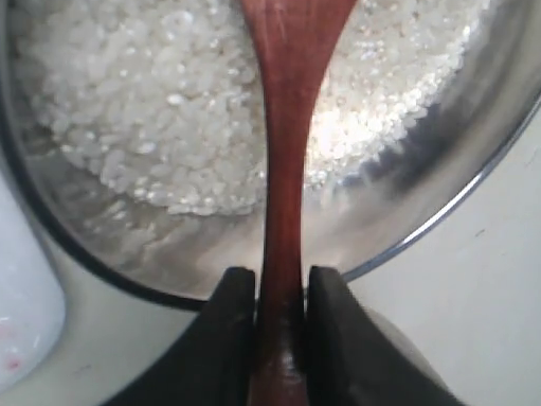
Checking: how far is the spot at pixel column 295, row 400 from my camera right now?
Approx. 11.0 cm.

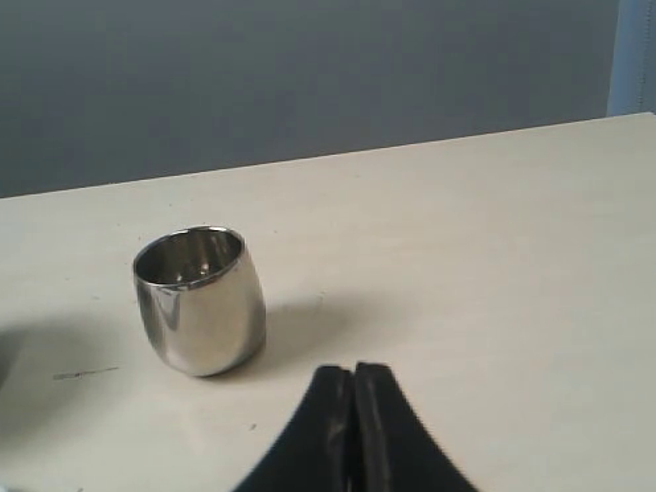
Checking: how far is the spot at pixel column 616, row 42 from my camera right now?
Approx. 88.1 cm.

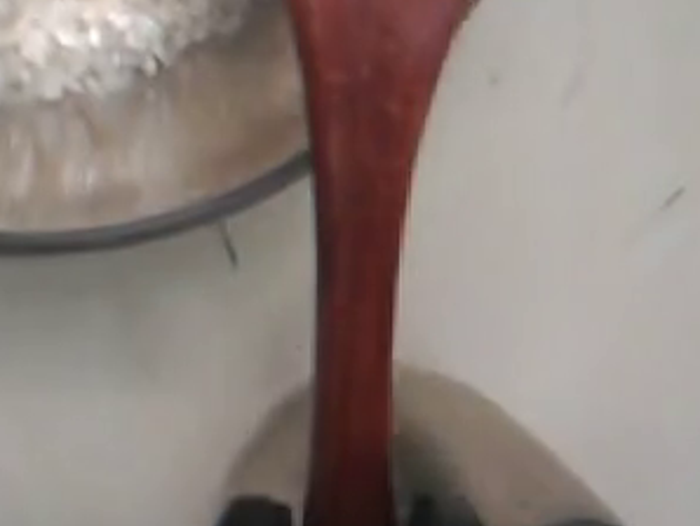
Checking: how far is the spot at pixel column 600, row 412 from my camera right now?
Approx. 34.1 cm.

